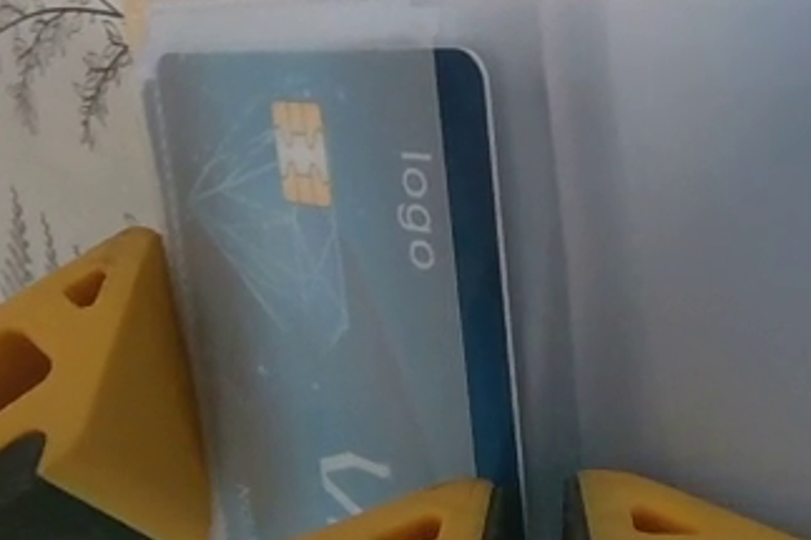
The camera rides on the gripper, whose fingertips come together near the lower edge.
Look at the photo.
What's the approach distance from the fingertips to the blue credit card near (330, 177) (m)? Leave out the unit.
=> 0.027
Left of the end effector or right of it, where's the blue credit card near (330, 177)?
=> left
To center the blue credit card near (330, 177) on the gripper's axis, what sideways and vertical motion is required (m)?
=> left by 0.022, then up by 0.023
